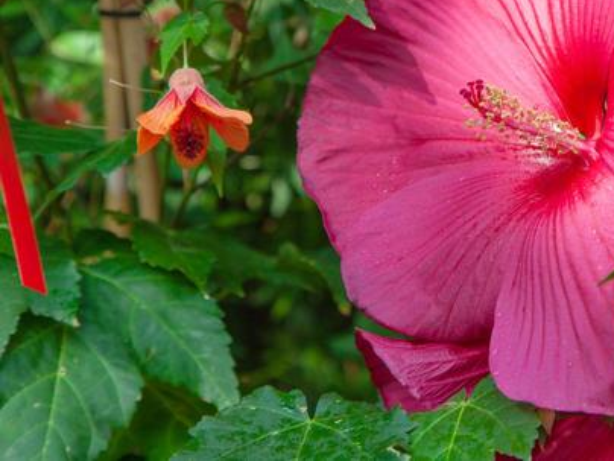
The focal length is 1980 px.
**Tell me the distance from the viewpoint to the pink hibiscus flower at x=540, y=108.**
72.1 cm

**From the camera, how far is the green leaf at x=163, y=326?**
73.0 cm

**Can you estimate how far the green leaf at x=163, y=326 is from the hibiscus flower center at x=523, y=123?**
15.5 cm

